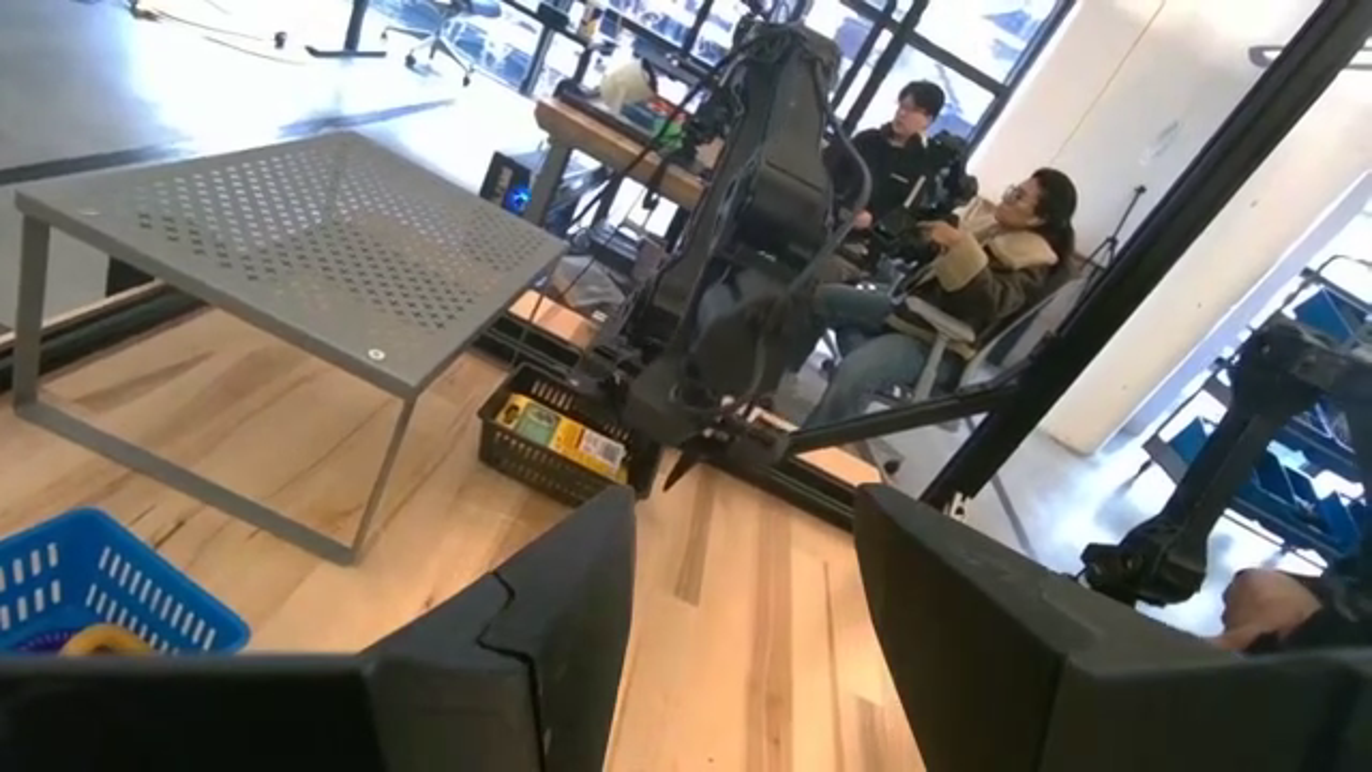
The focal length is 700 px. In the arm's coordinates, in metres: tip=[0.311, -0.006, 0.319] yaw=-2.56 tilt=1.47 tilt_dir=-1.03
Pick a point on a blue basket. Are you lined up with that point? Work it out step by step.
Blue basket: at (88, 577)
Going straight down, the gripper lands: below the picture
Gap right in the picture ≈ -0.209 m
Gap up in the picture ≈ 0.181 m
Picture right, in the arm's axes = (cos(yaw), sin(yaw)) = (cos(-2.56), sin(-2.56)) = (-0.836, -0.549)
Picture up, in the arm's axes = (-sin(yaw), cos(yaw)) = (0.549, -0.836)
Move = gap right * picture right + gap up * picture up = -0.209 * (-0.836, -0.549) + 0.181 * (0.549, -0.836) = (0.274, -0.037) m
New position = tip + move = (0.311, -0.006) + (0.274, -0.037) = (0.585, -0.043) m
Distance to move = sqrt(0.274^2 + (-0.037)^2) = 0.276 m
Lined up (within 0.02 m)? 0.276 >= 0.02, so no
